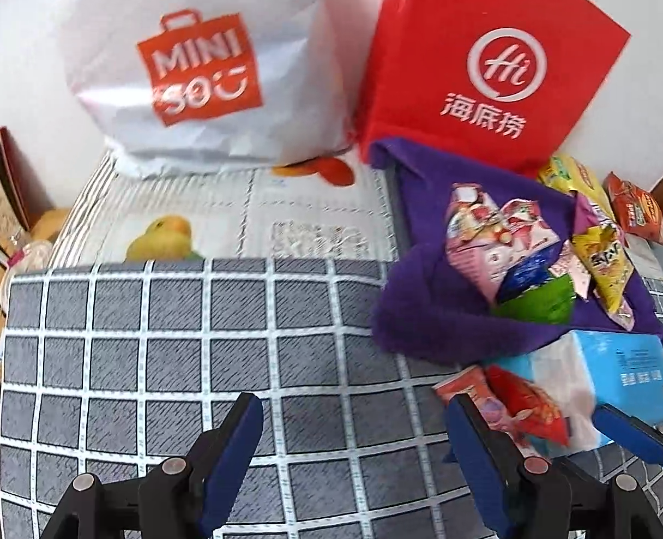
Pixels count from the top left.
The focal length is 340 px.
[INFO] the red paper bag at column 491, row 59 z-depth: 24.7 centimetres
[INFO] the spot at pixel column 121, row 348 camera range: 18.1 centimetres
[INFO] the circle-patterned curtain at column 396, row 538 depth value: Circle-patterned curtain not found
[INFO] white shopping bag position in the image: column 197, row 59
[INFO] blue tissue pack in view: Yes
[INFO] range to the spot at pixel column 460, row 250: 25.6 centimetres
